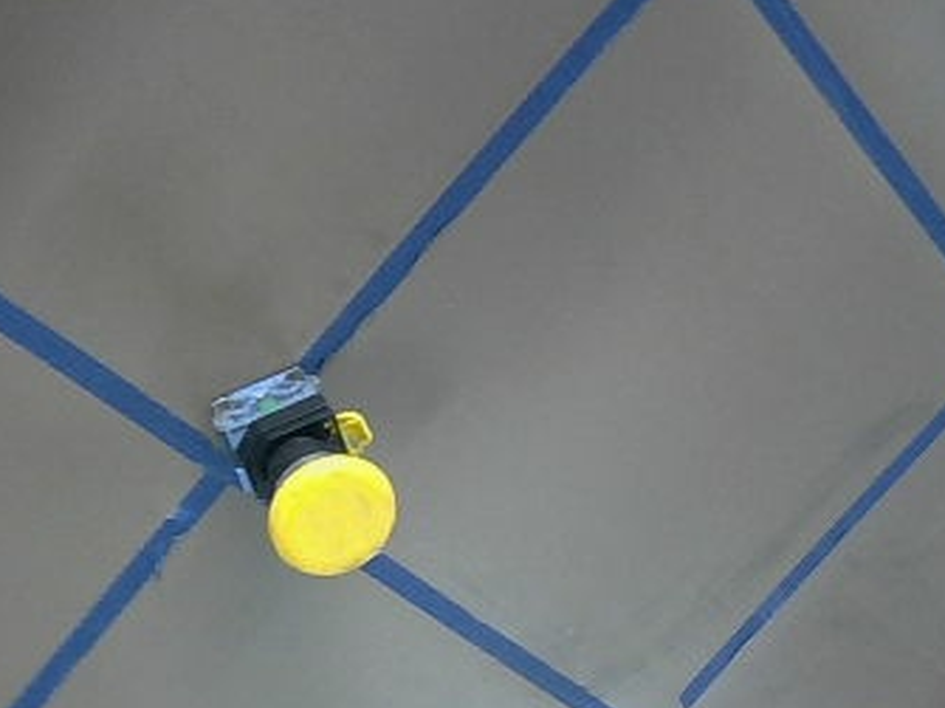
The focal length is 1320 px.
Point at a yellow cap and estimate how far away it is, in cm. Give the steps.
Pixel: (331, 509)
Endpoints: (269, 514), (396, 514)
Size in pixels = 396 - 269 = 127 px
Real size ~ 3.7 cm
Depth = focal length * real size / size in pixels = 1320 * 3.7 / 127 = 38.5 cm
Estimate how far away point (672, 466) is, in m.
0.515
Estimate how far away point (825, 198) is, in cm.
48.5
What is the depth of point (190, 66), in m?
0.387
